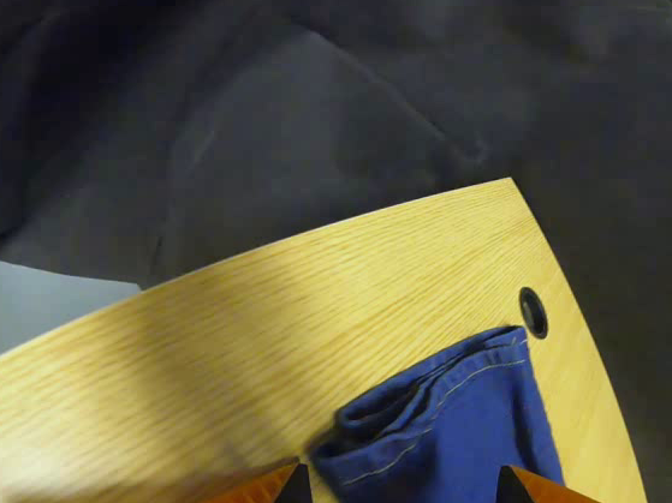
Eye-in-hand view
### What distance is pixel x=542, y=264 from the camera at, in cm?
39.3 cm

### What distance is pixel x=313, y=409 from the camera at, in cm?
15.8 cm

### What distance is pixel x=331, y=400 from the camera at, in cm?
16.6 cm

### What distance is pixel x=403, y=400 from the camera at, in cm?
17.7 cm

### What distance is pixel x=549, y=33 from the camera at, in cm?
30.8 cm

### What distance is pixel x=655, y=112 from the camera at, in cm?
27.2 cm

